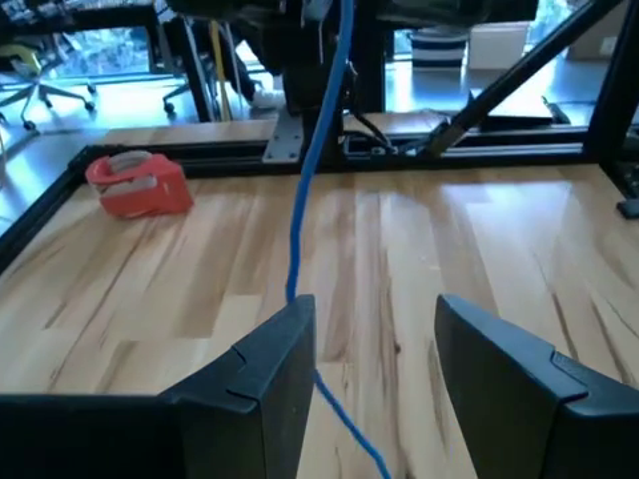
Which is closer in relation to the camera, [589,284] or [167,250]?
[589,284]

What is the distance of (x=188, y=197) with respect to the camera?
0.55m

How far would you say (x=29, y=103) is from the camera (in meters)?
3.03

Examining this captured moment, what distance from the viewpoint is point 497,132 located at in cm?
59.0

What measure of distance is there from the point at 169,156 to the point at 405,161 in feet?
1.16

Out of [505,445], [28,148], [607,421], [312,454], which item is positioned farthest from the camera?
[28,148]

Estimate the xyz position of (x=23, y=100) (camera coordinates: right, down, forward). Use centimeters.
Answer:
(-207.2, -97.3, 302.4)

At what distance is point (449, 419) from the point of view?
31.1 cm

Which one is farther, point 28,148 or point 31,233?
point 28,148

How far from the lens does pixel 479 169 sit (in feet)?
1.85

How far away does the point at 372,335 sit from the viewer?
1.234 feet

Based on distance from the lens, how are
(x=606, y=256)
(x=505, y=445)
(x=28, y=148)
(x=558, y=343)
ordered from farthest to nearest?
(x=28, y=148)
(x=606, y=256)
(x=558, y=343)
(x=505, y=445)

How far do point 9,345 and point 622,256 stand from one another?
600mm

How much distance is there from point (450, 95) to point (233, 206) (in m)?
2.32

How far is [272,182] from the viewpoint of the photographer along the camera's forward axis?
1.925 feet

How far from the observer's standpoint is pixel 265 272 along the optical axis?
452mm

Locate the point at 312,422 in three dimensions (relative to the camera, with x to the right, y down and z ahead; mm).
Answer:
(-5, 137, 321)

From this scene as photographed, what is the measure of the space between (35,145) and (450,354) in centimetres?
329.4

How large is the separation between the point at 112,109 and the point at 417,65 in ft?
7.00

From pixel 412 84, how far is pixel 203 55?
1.33 metres

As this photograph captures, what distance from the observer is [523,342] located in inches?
2.90

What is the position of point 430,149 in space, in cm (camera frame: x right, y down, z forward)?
(14.5, -11.7, 55.9)

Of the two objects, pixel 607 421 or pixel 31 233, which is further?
pixel 31 233
